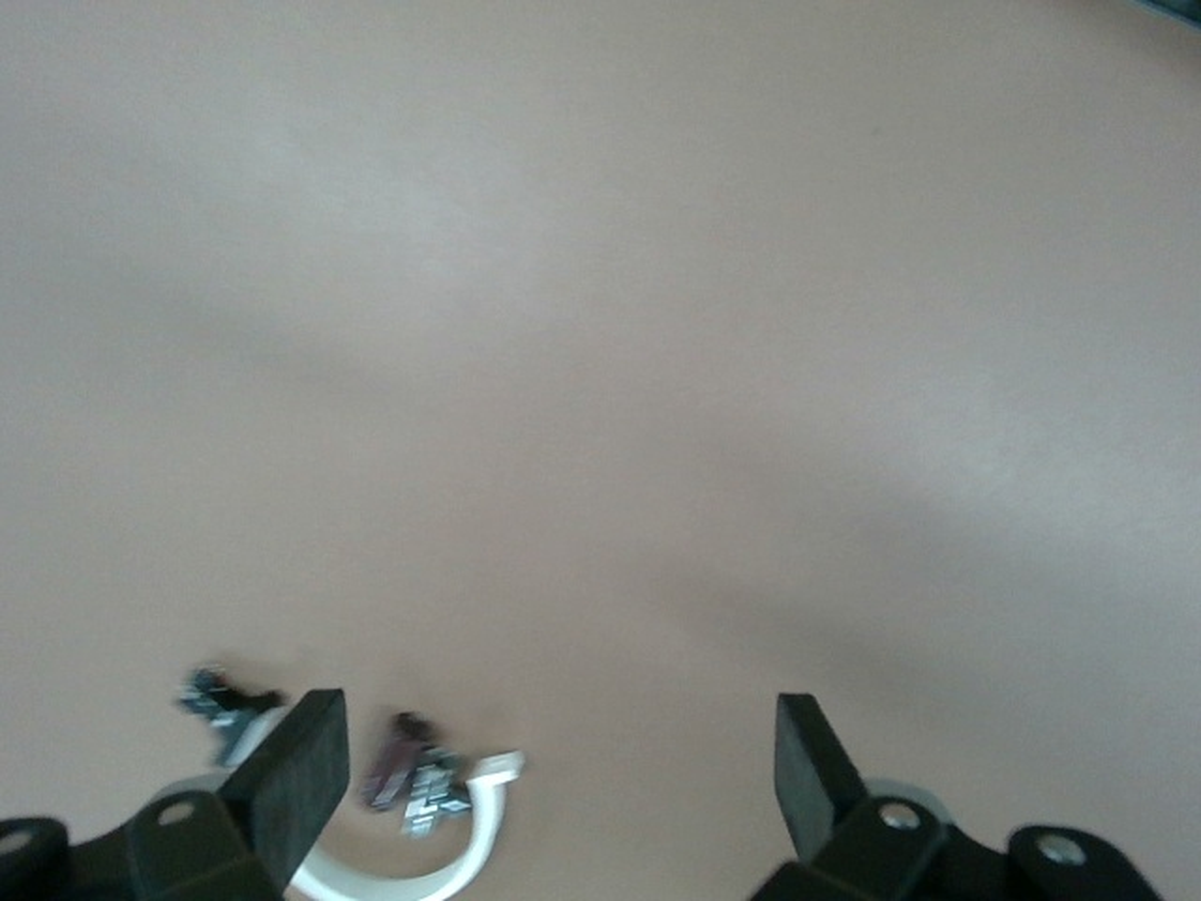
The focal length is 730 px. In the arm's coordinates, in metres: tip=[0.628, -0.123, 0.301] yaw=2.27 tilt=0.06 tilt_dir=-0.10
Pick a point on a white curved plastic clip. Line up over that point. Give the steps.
White curved plastic clip: at (485, 783)
Going straight down, the gripper lands at: (610, 495)
Offset right in the picture ≈ -0.085 m
Offset up in the picture ≈ -0.188 m
Picture right, in the arm's axes = (cos(yaw), sin(yaw)) = (cos(2.27), sin(2.27)) = (-0.644, 0.765)
Picture up, in the arm's axes = (-sin(yaw), cos(yaw)) = (-0.765, -0.644)
Move = offset right × picture right + offset up × picture up = -0.085 × (-0.644, 0.765) + (-0.188) × (-0.765, -0.644) = (0.199, 0.056) m
Goal = tip + move = (0.628, -0.123) + (0.199, 0.056) = (0.827, -0.067) m
Length of the move = √(0.199² + 0.056²) = 0.207 m
Lined up before the move (within 0.02 m)? 0.207 ≥ 0.02, so no
